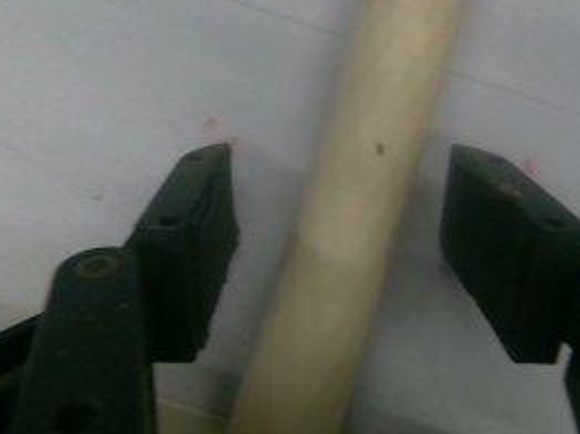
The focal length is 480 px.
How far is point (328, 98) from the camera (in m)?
0.12
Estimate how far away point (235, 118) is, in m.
0.11
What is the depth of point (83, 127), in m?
0.11
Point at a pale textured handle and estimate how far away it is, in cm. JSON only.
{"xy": [299, 379], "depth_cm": 8.1}
